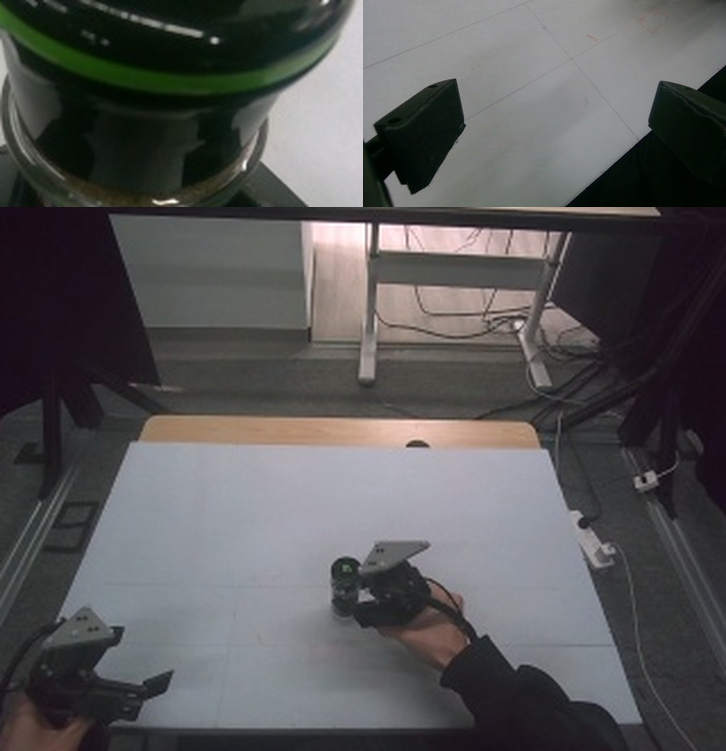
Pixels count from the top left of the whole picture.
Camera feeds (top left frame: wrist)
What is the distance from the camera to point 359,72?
8.09 inches

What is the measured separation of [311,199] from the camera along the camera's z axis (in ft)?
0.543

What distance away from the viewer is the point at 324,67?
0.204m

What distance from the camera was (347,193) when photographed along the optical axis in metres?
0.169

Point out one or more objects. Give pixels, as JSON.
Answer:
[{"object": "jar", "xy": [161, 26]}]
